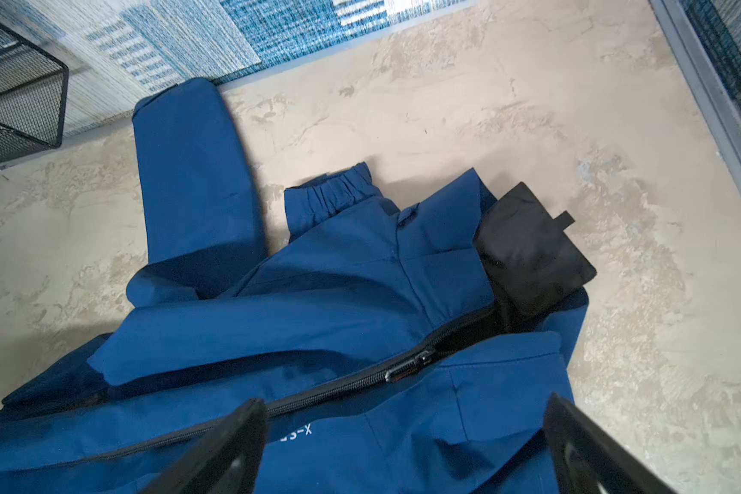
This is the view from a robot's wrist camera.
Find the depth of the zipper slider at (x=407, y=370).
215 millimeters.
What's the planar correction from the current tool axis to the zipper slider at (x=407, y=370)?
2 millimeters right / 81 millimeters down.
